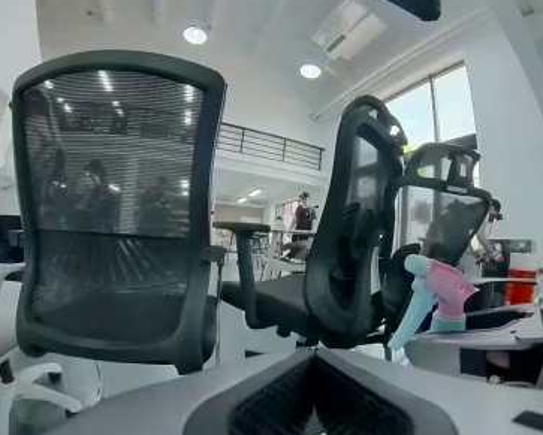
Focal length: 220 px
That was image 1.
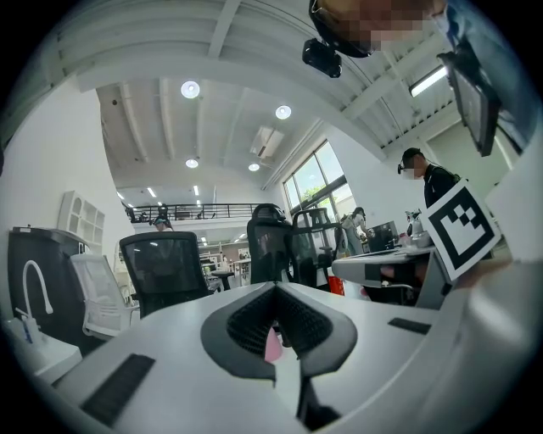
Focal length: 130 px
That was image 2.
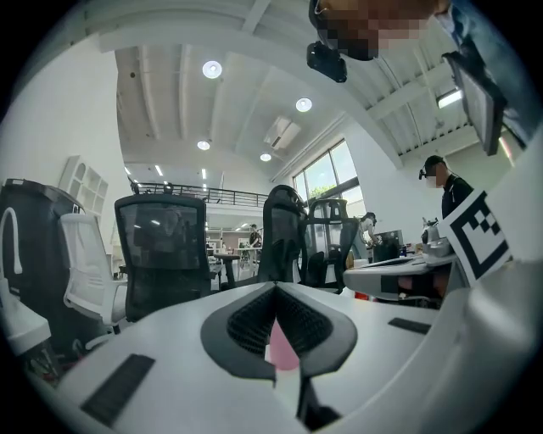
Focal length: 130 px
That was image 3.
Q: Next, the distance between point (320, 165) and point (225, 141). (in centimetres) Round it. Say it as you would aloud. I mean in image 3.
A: three hundred ninety-one centimetres
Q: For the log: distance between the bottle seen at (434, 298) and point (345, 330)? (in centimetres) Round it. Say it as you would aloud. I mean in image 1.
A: fifty centimetres
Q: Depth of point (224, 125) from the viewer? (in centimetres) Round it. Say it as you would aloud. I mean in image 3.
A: three hundred ninety-nine centimetres
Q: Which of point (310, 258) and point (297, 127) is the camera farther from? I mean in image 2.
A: point (297, 127)
